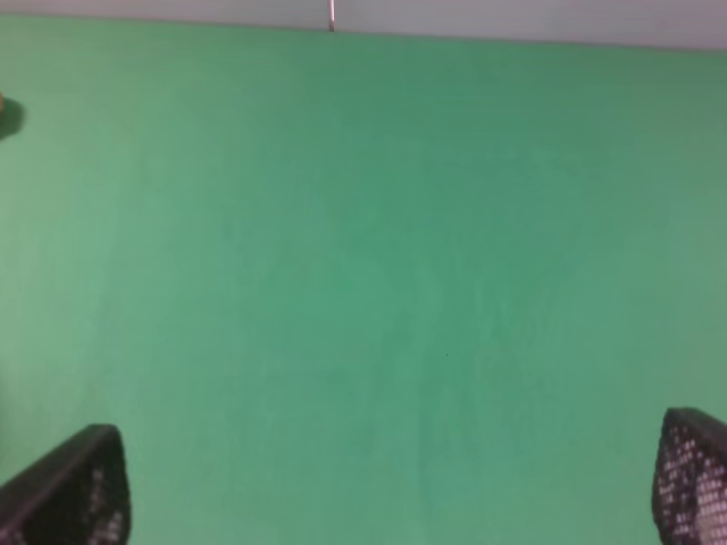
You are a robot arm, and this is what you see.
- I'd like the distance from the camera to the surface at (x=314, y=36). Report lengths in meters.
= 0.660
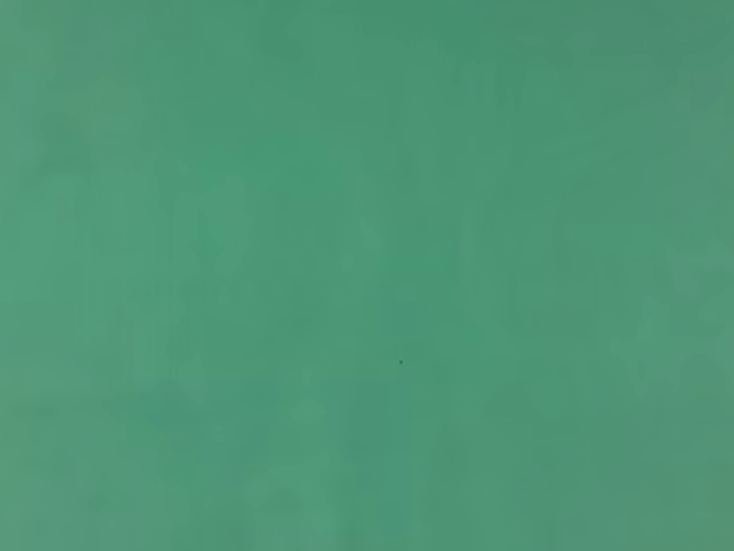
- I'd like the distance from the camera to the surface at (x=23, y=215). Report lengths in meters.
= 0.459
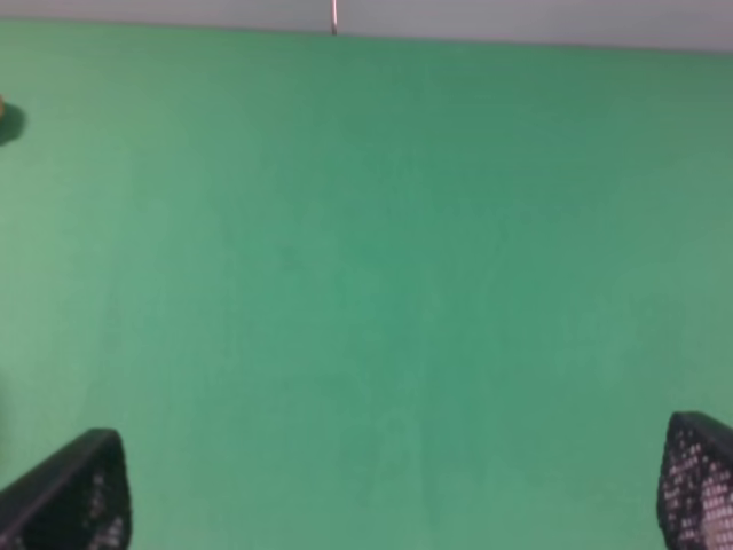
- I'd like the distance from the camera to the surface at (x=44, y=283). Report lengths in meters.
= 0.462
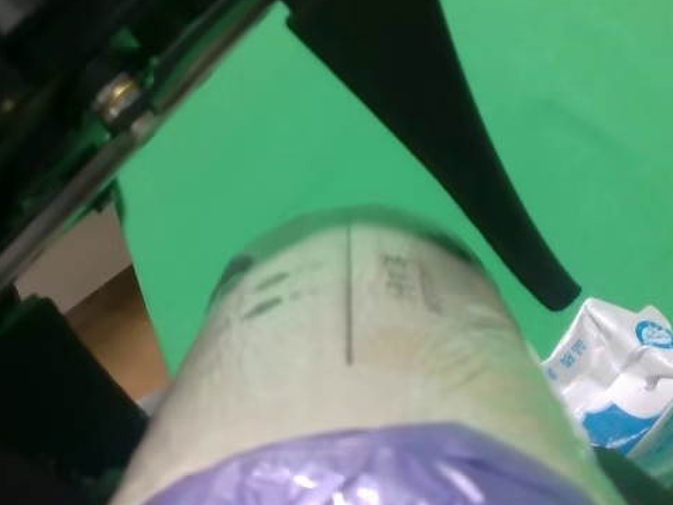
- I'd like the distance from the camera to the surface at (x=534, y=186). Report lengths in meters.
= 0.367
